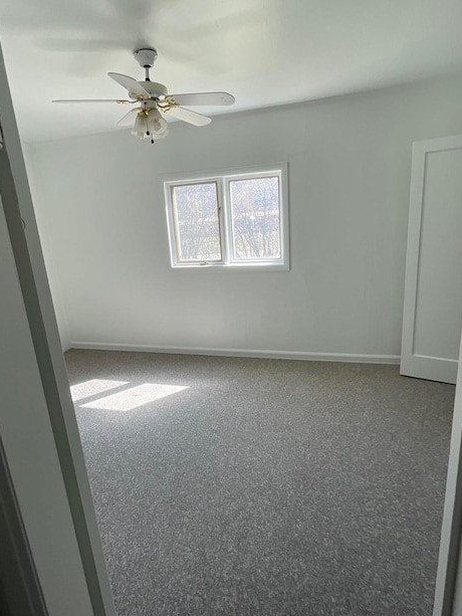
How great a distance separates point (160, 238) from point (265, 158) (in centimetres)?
138

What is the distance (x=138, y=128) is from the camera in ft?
6.68

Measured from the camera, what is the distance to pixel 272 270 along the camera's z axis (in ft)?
10.7

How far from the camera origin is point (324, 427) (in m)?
2.35

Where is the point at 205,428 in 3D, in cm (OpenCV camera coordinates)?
(-20, 90, 242)

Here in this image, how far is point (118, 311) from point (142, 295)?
1.33 feet

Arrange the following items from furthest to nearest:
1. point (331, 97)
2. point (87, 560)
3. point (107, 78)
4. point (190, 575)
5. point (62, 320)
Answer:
point (62, 320), point (331, 97), point (107, 78), point (190, 575), point (87, 560)

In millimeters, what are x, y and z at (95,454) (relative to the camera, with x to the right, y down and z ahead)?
(-934, 1002, 2203)

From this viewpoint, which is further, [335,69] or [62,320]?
[62,320]

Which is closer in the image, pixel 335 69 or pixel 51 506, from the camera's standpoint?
pixel 51 506

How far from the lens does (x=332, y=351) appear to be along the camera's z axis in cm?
334

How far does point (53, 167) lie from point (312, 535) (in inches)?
163

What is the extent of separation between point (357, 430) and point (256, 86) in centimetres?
265

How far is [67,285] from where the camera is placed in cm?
399

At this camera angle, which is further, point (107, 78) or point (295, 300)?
point (295, 300)

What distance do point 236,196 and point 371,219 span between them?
4.27 feet

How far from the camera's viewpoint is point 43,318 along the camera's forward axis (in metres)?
0.68

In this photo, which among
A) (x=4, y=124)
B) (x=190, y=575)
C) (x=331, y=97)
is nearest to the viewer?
(x=4, y=124)

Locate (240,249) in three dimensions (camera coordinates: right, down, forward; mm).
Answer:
(94, -626, 3379)

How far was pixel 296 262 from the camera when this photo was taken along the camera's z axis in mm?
3183

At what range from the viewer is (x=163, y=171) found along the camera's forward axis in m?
3.27

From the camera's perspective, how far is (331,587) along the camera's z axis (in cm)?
135

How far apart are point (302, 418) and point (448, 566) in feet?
5.94
